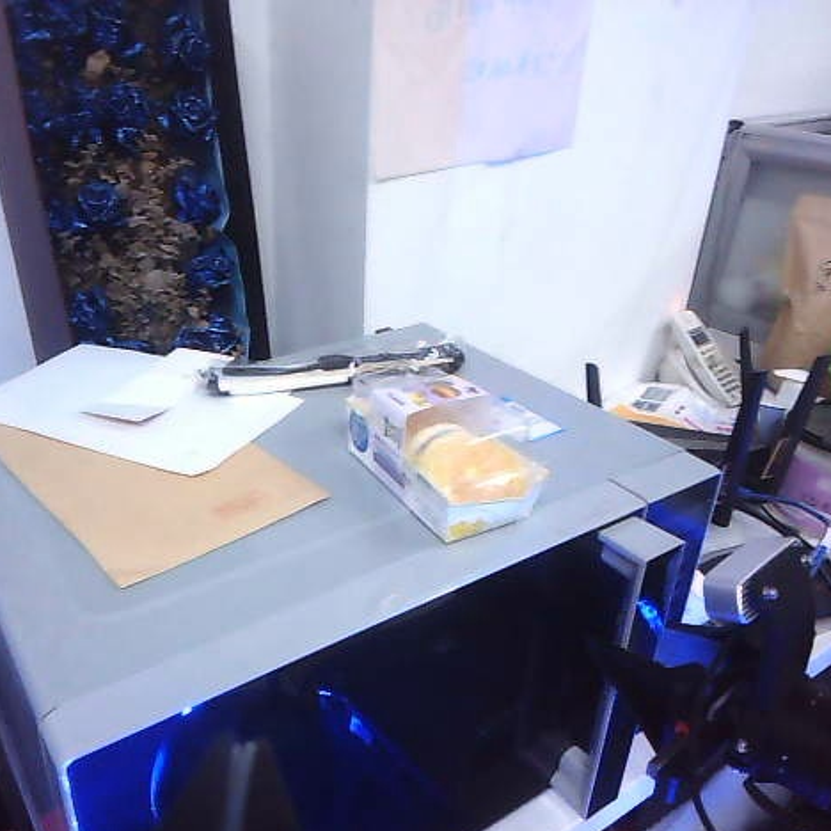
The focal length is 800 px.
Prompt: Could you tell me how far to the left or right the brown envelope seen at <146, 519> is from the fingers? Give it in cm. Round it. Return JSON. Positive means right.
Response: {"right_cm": -10}

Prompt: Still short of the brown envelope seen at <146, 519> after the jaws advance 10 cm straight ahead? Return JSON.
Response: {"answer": true}

